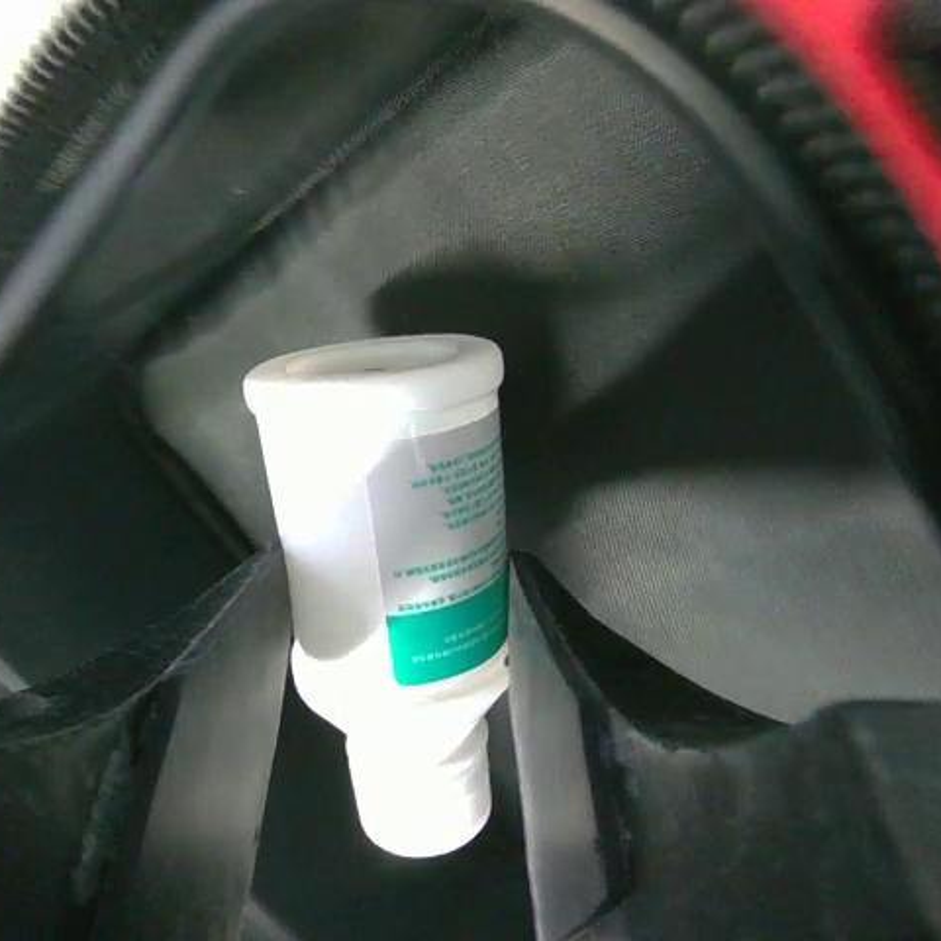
In the left-right direction, the green label at [451, 632] is displaced from the claw by 1.0 cm right.
